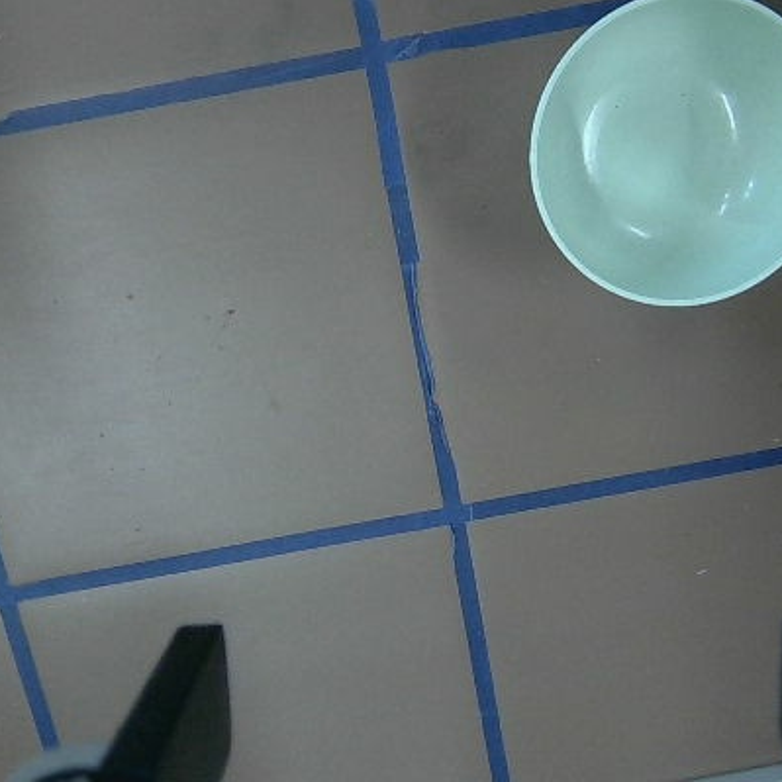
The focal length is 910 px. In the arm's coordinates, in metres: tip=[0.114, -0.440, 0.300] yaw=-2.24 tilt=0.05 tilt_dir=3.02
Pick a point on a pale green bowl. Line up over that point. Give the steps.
Pale green bowl: pixel (686, 130)
Spot straight below the gripper: (439, 331)
Offset right in the picture ≈ 0.121 m
Offset up in the picture ≈ 0.098 m
Picture right, in the arm's axes = (cos(yaw), sin(yaw)) = (cos(-2.24), sin(-2.24)) = (-0.620, -0.784)
Picture up, in the arm's axes = (-sin(yaw), cos(yaw)) = (0.784, -0.620)
Move = offset right × picture right + offset up × picture up = 0.121 × (-0.620, -0.784) + 0.098 × (0.784, -0.620) = (0.002, -0.156) m
New position = tip + move = (0.114, -0.440) + (0.002, -0.156) = (0.116, -0.596) m
Length of the move = √(0.002² + (-0.156)²) = 0.156 m
Already lined up (within 0.02 m)? 0.156 ≥ 0.02, so no
